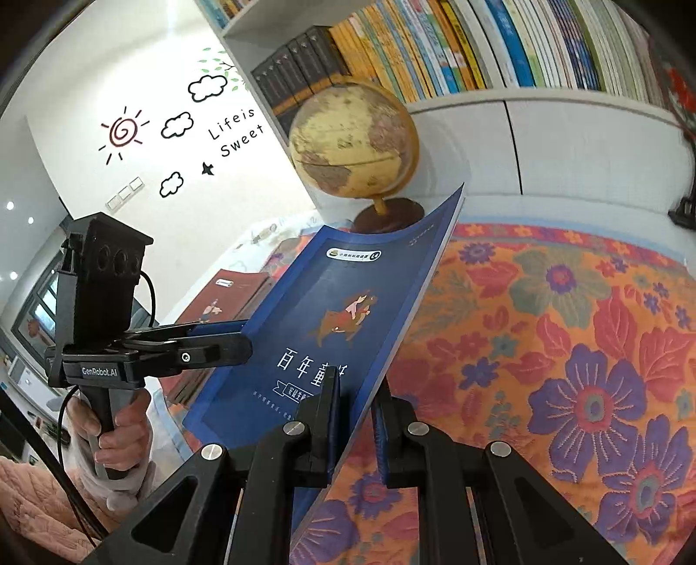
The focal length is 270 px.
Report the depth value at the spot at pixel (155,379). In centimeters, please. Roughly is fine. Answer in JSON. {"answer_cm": 42}
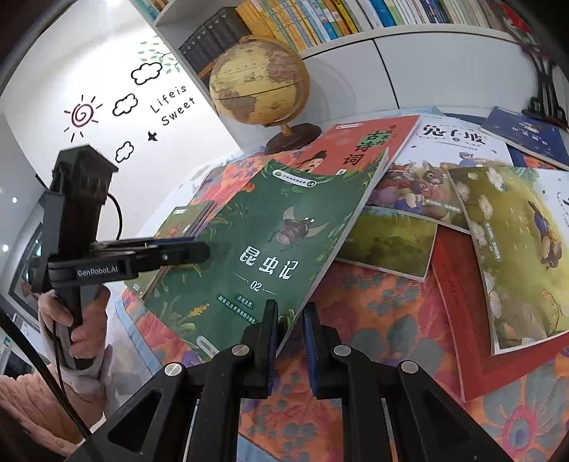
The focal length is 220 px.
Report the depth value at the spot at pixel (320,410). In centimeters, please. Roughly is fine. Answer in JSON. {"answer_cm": 12}
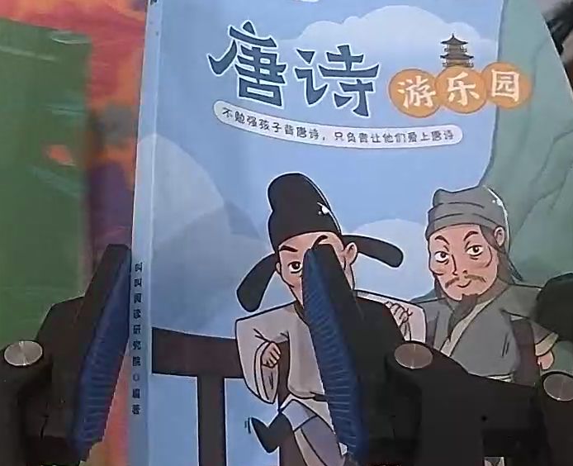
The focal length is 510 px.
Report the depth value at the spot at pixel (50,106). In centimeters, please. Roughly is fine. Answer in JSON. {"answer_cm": 18}
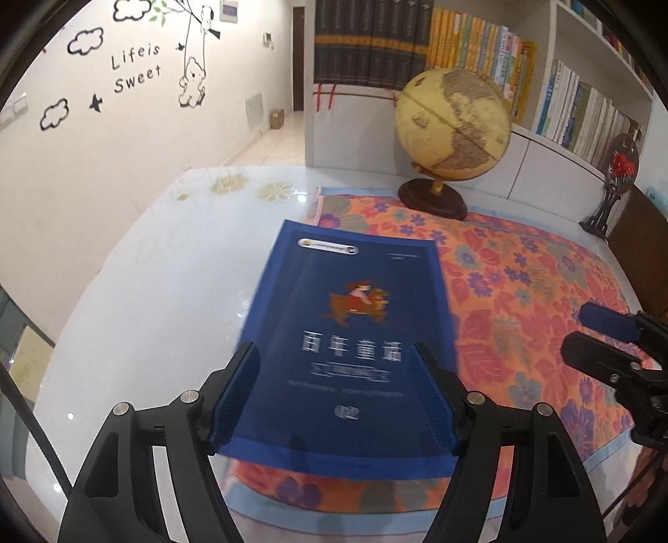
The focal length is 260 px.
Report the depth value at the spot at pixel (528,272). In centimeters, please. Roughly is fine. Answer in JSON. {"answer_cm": 33}
